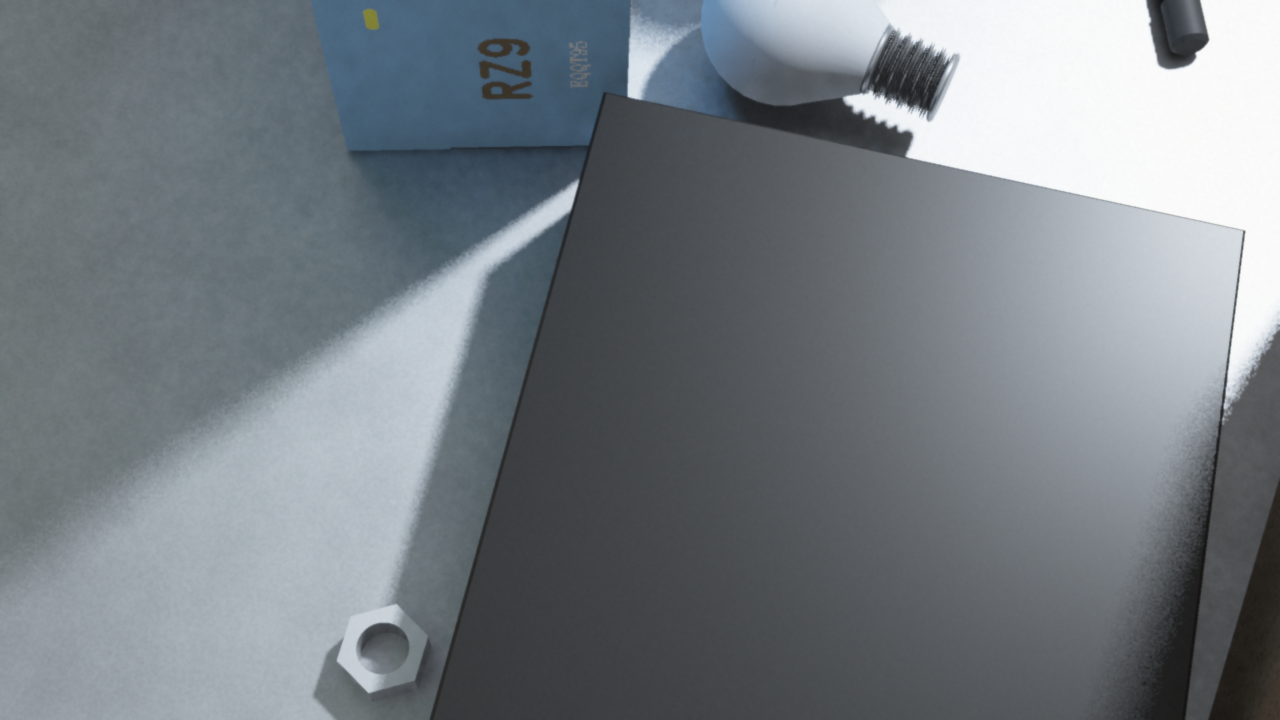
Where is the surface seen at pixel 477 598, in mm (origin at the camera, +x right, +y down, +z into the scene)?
(-30, 43, 348)

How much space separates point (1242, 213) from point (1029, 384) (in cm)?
9.5

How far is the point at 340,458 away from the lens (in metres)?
0.40

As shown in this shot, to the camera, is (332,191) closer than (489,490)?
No

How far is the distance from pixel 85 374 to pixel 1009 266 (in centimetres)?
19.5

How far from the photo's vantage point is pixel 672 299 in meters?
0.37

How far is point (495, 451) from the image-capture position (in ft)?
1.33

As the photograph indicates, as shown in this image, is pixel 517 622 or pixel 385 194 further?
pixel 385 194

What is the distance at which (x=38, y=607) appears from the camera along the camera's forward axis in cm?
39.0

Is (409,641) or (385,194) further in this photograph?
(385,194)

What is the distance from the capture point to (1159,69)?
1.456ft

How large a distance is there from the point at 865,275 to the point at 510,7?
8.8 centimetres

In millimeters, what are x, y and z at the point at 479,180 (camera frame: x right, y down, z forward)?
(-36, -40, 429)

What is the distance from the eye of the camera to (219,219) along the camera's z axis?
42.4 cm

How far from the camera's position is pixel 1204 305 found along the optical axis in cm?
37.4

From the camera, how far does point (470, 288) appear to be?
419mm
